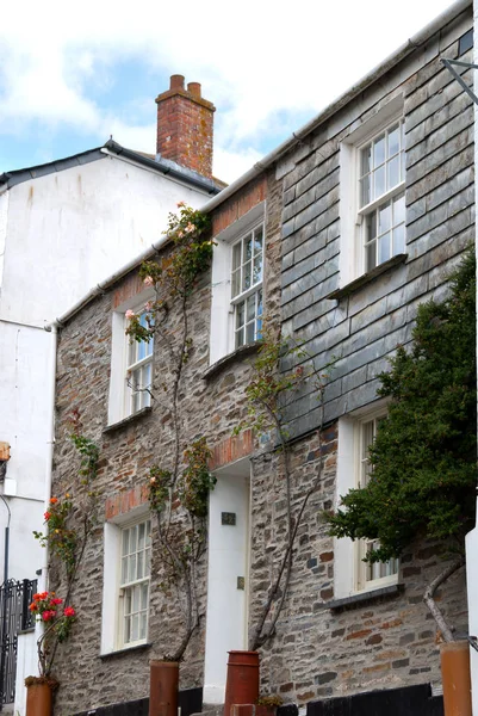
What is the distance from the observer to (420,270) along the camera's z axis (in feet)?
39.7

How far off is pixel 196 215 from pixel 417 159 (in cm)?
411

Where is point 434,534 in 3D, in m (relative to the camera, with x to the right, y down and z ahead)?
(1.49, 1.34, 10.55)

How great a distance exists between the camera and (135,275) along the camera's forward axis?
17.5 meters

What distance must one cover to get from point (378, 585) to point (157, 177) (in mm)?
13459

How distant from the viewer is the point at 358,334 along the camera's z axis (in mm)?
12875

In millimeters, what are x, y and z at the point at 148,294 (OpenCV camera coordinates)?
(-1130, -796, 17266)

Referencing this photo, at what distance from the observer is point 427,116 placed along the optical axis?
12.5 m

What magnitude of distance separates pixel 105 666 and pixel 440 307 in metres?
7.15

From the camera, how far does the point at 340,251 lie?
13.4 meters

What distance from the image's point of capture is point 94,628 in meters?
16.8

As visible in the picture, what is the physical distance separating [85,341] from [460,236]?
8186 mm

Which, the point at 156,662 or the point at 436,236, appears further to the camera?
the point at 156,662

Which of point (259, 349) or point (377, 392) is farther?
point (259, 349)

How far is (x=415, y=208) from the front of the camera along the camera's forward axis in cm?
1241

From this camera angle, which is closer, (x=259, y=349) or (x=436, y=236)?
(x=436, y=236)

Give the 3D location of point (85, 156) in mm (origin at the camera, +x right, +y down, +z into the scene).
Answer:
(-2620, -3422, 23578)

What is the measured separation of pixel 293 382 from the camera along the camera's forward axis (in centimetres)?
1368

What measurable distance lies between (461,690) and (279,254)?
6021mm

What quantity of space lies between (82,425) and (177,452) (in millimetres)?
3036

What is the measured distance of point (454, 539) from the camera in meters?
10.7
